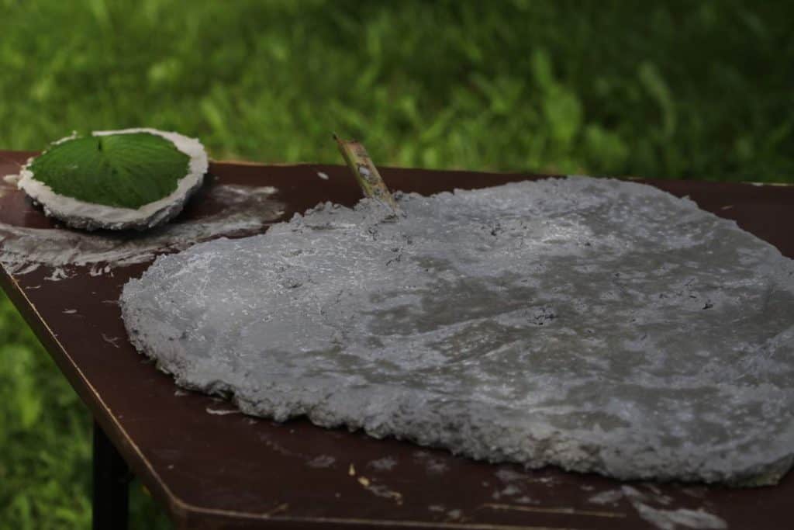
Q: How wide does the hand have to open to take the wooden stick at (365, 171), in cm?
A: 2.1 cm.
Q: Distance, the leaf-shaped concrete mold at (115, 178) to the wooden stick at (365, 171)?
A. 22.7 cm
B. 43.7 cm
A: A. 22.7 cm
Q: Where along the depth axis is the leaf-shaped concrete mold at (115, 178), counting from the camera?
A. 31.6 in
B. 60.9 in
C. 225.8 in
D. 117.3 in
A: B. 60.9 in
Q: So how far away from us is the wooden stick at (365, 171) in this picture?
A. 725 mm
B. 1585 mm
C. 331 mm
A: B. 1585 mm
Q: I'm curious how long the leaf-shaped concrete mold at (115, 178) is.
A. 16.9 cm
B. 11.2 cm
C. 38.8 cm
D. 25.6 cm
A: A. 16.9 cm
